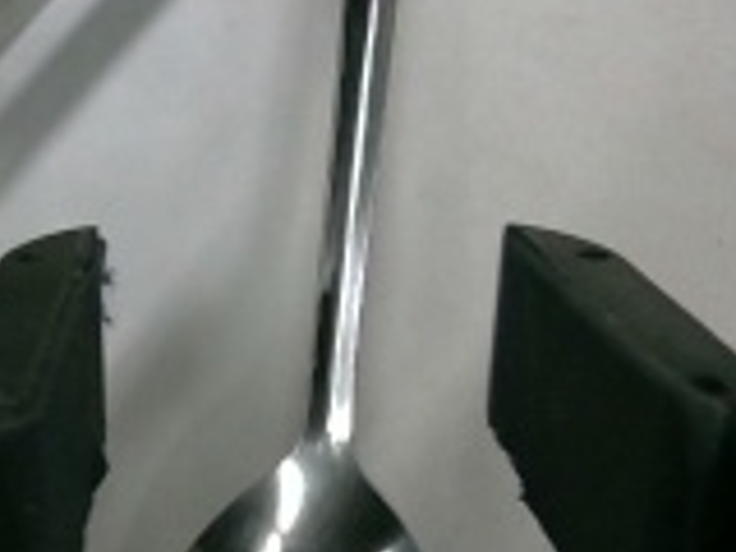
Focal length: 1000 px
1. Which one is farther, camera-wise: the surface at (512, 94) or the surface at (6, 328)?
the surface at (512, 94)
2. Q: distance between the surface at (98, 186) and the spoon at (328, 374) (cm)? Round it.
around 4 cm
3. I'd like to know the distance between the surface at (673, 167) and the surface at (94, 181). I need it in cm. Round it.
around 8 cm
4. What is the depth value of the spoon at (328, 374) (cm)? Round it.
around 13 cm
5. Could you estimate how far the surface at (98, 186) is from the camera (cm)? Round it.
around 13 cm
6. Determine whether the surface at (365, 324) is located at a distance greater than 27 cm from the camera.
nope
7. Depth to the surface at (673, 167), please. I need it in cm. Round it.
around 15 cm
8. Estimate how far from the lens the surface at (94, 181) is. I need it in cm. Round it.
around 13 cm
